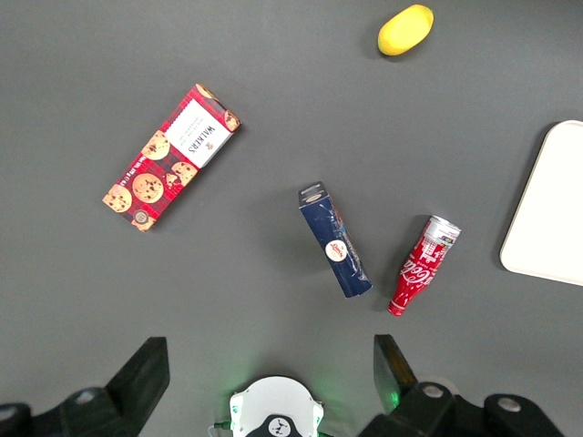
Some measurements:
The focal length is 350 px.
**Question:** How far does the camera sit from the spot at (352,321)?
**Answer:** Approximately 62.6 cm.

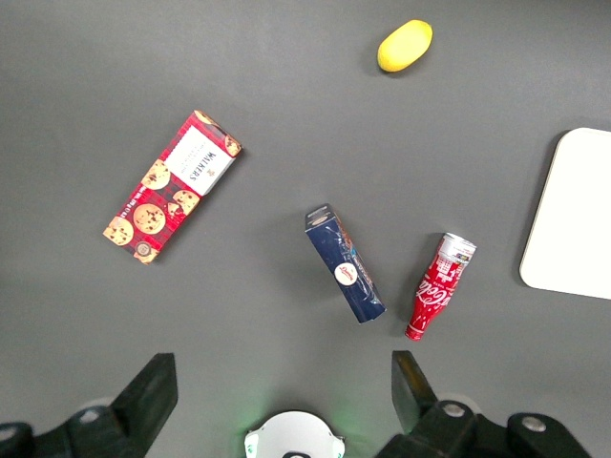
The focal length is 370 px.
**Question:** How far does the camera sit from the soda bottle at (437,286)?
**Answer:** Approximately 53.4 cm.

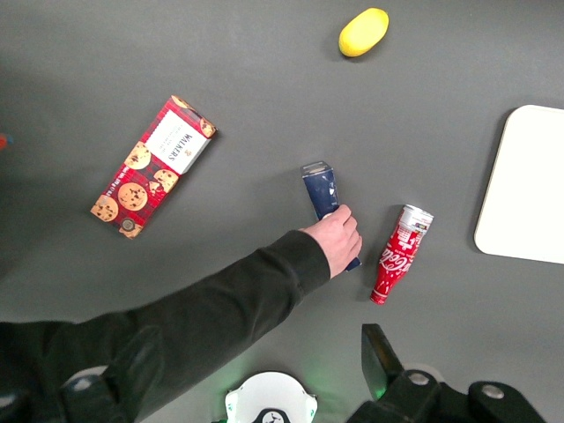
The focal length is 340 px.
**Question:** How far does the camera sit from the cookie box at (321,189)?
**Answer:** Approximately 53.4 cm.

